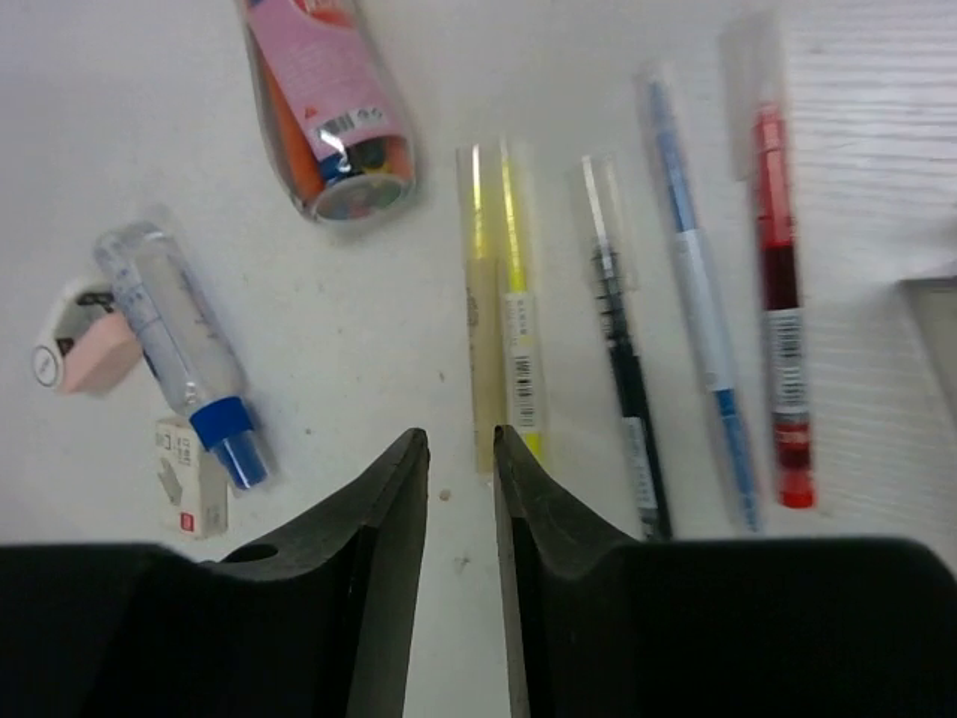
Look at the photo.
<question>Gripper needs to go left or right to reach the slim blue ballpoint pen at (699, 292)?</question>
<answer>right</answer>
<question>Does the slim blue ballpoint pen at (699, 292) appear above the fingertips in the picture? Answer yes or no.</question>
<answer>yes</answer>
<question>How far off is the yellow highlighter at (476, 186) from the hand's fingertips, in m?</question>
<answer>about 0.101 m</answer>
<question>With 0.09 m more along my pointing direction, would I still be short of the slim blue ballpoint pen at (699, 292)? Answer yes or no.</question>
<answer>no</answer>
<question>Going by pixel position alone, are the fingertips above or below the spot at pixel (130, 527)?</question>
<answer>above</answer>
